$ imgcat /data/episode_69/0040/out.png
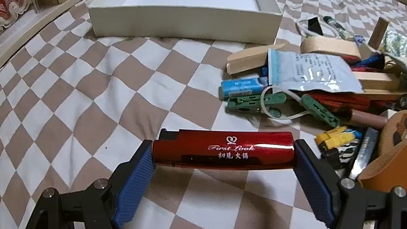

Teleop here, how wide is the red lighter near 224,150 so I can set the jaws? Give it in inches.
0.8 in.
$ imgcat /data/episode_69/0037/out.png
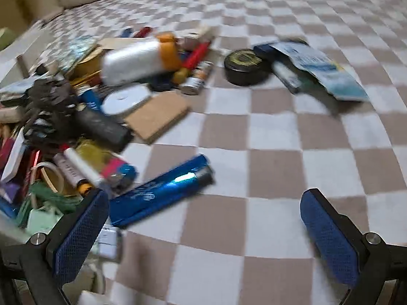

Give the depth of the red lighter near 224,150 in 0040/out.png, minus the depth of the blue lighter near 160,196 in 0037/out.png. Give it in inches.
-1.5 in.
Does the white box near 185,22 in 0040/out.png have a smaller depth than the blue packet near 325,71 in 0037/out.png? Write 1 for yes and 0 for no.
0
